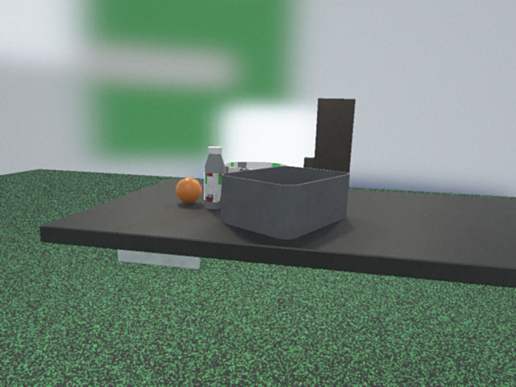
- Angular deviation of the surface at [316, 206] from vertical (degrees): 0
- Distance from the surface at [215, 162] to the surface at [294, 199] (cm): 24
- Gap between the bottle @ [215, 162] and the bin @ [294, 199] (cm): 6
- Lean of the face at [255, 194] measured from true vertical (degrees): 0
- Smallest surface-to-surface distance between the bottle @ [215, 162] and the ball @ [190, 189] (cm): 2
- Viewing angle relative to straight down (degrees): 79
